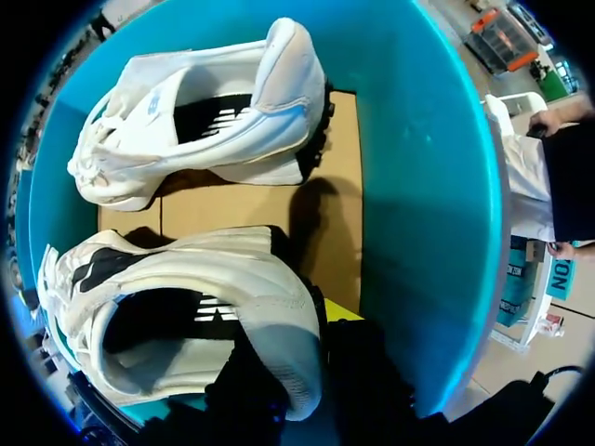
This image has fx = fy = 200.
> Guess how far the spot at pixel (372, 253) is from the lens. (Unit: metres) A rough figure will do.
0.16 m.
> Please report the distance between the lens and the spot at pixel (271, 111). (Unit: metres) A rough figure will do.
0.07 m.
> Looking at this photo, what's the depth of the spot at pixel (183, 270) in metres? A rough figure will do.
0.08 m.
> From where this photo was taken, how far away is the spot at pixel (375, 99) in metres? A rough figure will do.
0.13 m.
> How far is the spot at pixel (236, 176) from where the picture was taken in metres? A rough figure will do.
0.15 m.
> Find the distance between the spot at pixel (236, 176) and the spot at pixel (404, 210). (Unit: metres) A rough figure will do.
0.13 m.
> Give the 3D distance separating the spot at pixel (392, 89) and the spot at pixel (271, 111). (Unit: metres) A rough figure will do.
0.09 m.
